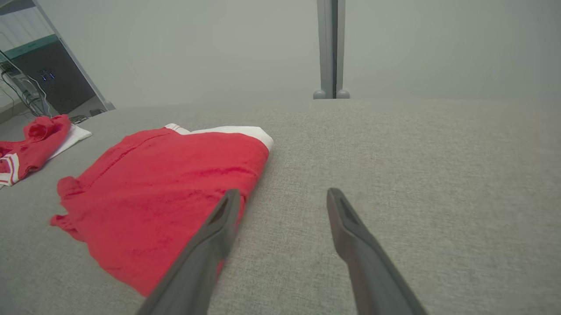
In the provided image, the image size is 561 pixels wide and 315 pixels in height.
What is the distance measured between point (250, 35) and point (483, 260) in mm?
695

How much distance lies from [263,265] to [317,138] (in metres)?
0.166

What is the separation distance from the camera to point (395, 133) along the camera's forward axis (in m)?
0.252

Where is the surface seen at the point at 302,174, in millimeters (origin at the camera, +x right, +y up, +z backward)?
(24, 1, -222)

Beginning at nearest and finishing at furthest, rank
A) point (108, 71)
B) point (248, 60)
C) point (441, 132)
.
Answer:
point (441, 132)
point (248, 60)
point (108, 71)

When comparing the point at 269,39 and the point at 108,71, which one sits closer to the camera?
the point at 269,39

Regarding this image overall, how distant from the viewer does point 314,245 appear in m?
0.166

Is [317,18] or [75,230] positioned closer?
[75,230]

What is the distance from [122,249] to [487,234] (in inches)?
10.38

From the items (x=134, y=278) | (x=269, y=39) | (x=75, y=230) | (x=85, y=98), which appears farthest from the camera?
(x=85, y=98)

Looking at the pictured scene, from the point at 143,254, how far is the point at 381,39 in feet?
2.123

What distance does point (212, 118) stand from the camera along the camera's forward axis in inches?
14.21

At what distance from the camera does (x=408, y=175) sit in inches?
7.90

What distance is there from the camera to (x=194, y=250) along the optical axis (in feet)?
0.232

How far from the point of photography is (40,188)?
0.976 ft

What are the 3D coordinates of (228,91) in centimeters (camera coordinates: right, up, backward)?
(-18.3, 30.0, -76.7)

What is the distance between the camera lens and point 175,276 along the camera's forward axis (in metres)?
0.061

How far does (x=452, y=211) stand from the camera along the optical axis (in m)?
0.167

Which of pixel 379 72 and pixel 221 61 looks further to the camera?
pixel 221 61

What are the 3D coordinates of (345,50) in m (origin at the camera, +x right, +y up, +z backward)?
(0.175, 0.334, -0.570)

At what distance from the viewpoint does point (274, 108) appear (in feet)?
1.180

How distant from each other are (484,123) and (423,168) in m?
0.131

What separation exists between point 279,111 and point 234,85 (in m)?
0.472
